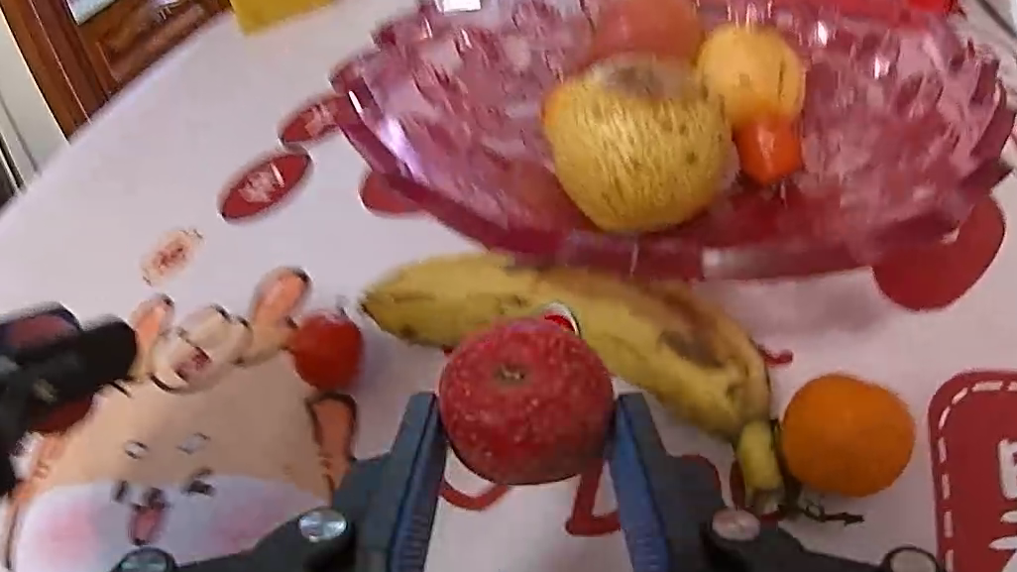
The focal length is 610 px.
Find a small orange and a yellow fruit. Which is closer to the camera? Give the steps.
Small orange: pixel (846, 435), depth ≈ 13.9 cm
Yellow fruit: pixel (641, 145), depth ≈ 20.0 cm
Depths: 13.9 < 20.0
Answer: small orange
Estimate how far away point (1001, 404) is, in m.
0.16
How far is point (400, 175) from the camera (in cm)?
18.0
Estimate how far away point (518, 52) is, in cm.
31.0
